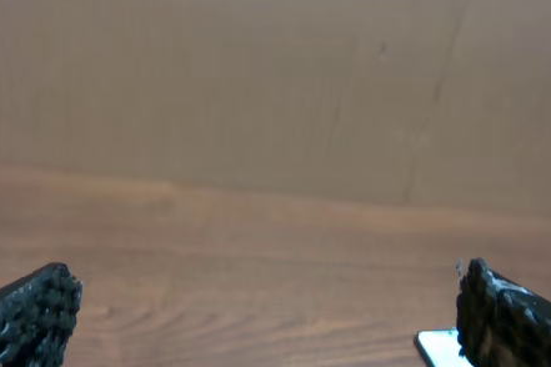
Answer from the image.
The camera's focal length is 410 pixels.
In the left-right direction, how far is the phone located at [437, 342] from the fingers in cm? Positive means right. 15.8
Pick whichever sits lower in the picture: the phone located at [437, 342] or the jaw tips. the phone located at [437, 342]
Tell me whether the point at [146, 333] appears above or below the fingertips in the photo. below
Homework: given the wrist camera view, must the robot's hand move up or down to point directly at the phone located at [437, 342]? down
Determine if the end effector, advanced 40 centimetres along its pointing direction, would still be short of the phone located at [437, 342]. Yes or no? no
